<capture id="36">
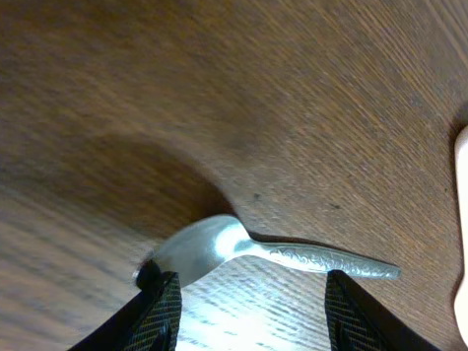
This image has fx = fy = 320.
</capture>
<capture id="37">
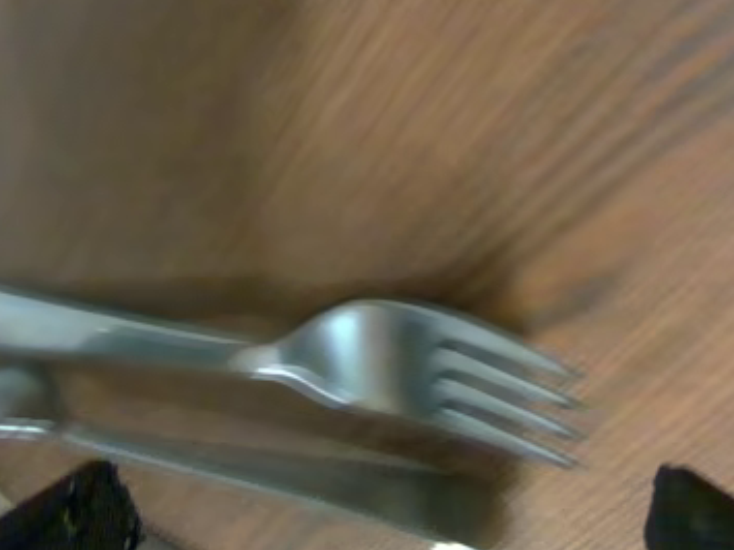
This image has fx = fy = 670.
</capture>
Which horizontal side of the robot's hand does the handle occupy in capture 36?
Right.

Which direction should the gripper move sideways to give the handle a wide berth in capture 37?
Right.

